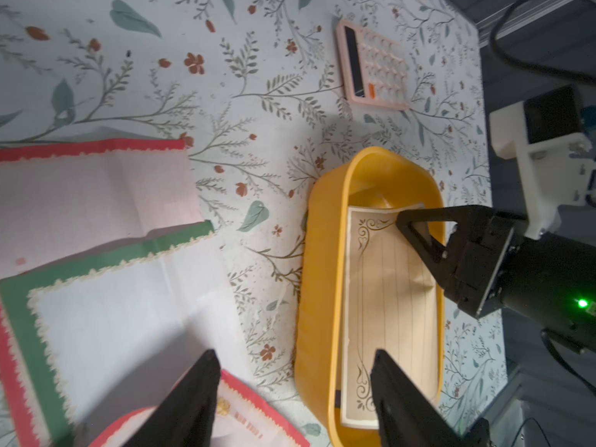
the pink calculator along-axis distance ahead of gripper: 298 millimeters
jaw tip to the stationery paper at (x=112, y=319) distance: 134 millimeters
the pink calculator side relative to gripper (left/right): right
Cam-frame fingertip up/down to face the pink calculator: up
